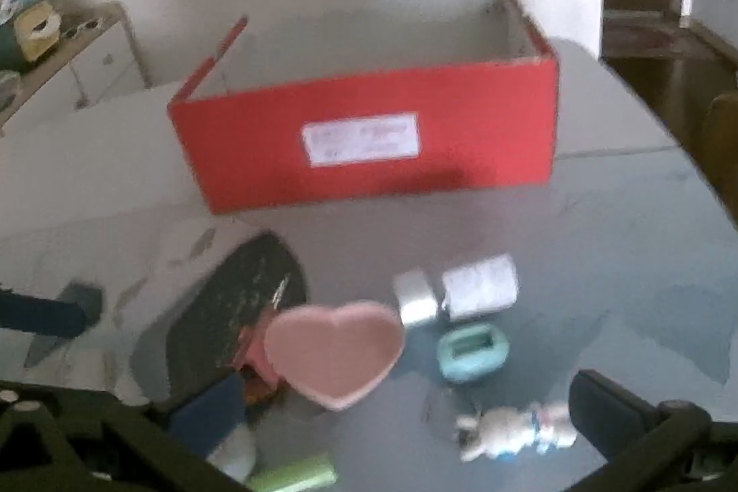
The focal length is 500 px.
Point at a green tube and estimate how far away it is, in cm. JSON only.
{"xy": [294, 478], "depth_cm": 21.5}
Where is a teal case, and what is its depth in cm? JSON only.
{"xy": [472, 351], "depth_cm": 25.1}
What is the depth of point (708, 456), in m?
0.081
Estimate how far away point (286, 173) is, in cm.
35.8
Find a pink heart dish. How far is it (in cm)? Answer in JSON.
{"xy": [334, 351], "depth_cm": 25.1}
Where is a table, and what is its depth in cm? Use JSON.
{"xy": [656, 228], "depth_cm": 31.8}
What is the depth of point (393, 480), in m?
0.223
